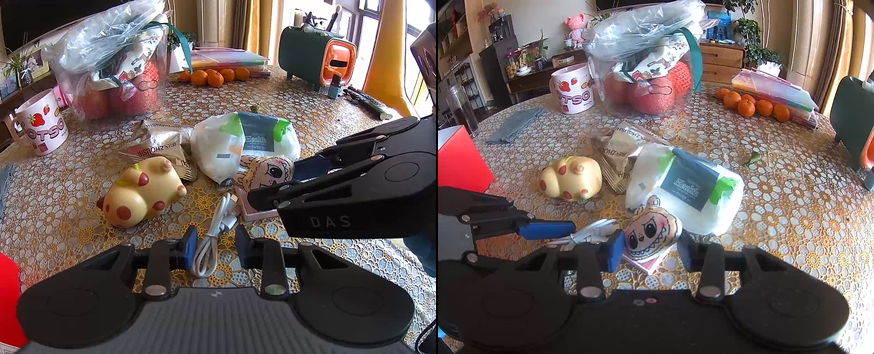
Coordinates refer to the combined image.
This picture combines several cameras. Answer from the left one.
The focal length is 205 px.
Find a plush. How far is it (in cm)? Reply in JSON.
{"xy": [262, 171], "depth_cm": 17.3}
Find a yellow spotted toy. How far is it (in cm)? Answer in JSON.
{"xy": [142, 193], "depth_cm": 15.5}
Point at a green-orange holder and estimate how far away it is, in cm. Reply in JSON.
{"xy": [316, 59], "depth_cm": 35.2}
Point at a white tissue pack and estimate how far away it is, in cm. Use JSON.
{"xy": [242, 142], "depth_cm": 19.2}
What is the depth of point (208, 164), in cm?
20.3
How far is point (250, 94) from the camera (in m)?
0.375
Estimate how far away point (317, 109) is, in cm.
34.5
